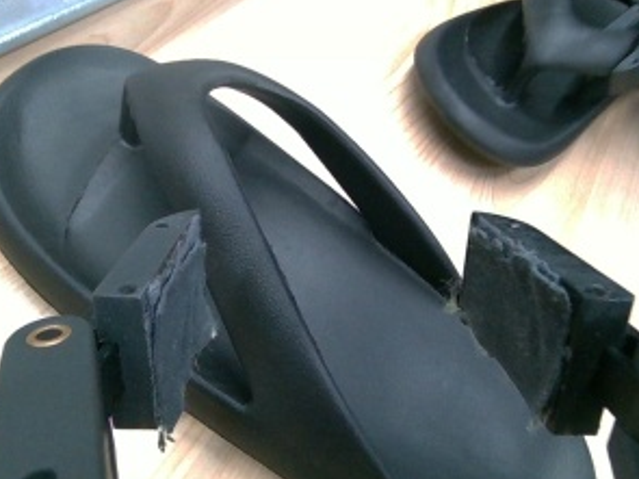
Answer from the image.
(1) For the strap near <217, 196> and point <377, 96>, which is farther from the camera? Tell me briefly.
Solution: Point <377, 96>, I'd say.
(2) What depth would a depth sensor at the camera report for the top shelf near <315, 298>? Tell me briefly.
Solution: I don't see any top shelf in this image.
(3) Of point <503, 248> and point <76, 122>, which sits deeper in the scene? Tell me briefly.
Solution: Point <76, 122> is farther.
